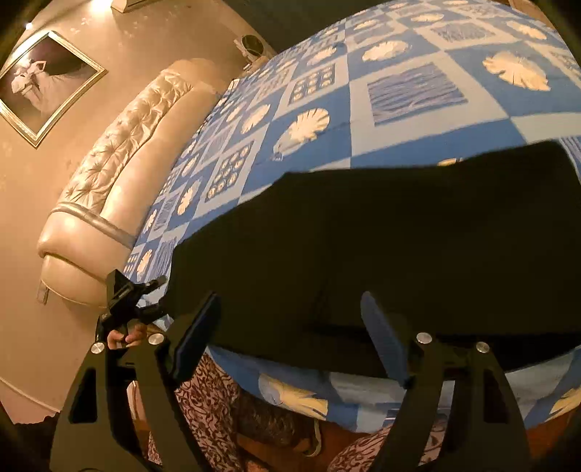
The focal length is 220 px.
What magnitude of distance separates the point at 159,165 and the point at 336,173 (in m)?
1.227

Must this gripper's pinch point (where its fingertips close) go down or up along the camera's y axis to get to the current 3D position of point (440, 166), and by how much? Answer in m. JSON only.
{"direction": "up", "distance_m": 0.102}

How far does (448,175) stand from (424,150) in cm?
6.5

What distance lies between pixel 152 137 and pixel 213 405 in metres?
1.424

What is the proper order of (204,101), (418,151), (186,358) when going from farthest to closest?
(204,101) > (418,151) > (186,358)

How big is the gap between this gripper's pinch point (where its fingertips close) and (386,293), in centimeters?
8.0

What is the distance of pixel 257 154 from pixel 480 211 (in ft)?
1.484

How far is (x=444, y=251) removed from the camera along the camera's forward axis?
14.5 cm

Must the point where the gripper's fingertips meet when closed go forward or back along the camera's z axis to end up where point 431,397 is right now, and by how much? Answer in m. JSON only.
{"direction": "back", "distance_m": 0.088}

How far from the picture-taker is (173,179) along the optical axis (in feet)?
3.414

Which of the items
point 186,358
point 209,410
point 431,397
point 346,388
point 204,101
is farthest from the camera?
point 204,101

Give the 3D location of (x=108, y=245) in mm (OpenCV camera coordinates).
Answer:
(-899, 60, 818)

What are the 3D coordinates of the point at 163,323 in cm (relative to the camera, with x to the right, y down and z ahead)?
(-33.2, 23.2, 47.5)

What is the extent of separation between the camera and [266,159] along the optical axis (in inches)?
17.38

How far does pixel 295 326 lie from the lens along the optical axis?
192mm

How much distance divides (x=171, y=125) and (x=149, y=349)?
1.542 m

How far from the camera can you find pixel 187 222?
1.895 feet

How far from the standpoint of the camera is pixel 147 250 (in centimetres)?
76.4

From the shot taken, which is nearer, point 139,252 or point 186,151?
point 139,252

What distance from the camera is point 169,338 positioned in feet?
0.233

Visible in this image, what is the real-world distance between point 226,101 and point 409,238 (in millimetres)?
1579

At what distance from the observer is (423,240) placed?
0.525 ft

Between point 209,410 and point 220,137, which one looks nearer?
point 209,410

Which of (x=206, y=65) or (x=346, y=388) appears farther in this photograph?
(x=206, y=65)

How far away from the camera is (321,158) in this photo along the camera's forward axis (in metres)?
0.324

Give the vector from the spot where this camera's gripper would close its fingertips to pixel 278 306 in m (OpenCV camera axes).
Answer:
(-0.014, 0.036, 0.085)

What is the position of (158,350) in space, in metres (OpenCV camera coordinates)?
(-0.049, 0.043, 0.063)
